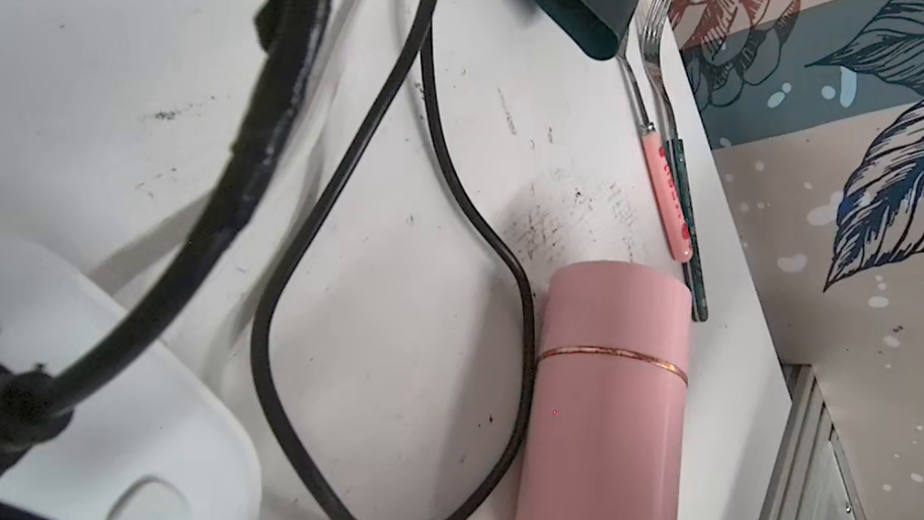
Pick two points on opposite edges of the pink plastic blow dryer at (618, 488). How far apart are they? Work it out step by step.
Actual size: about 6.1 cm
Opposite edges: (523, 478), (677, 495)
Size in the image = sqrt((677 - 523)^2 + (495 - 478)^2) = 155 px
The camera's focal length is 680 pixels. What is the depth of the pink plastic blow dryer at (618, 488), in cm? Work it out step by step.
Distance from the camera = focal length * actual size / size in the image = 680 * 6.1 / 155 = 26.8 cm
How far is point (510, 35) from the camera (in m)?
0.34
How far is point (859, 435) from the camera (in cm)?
66.8
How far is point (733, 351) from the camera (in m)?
0.51
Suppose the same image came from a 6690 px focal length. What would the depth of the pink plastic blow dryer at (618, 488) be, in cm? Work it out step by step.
Distance from the camera = focal length * actual size / size in the image = 6690 * 6.1 / 155 = 263.3 cm
